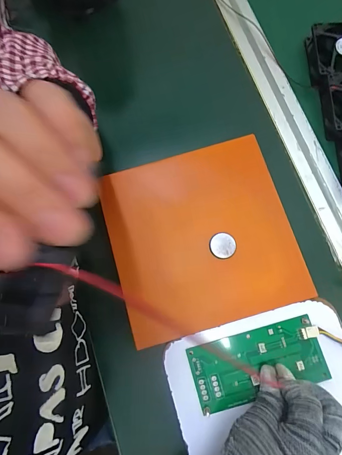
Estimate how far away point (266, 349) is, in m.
0.289
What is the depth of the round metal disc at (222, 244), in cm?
31.6
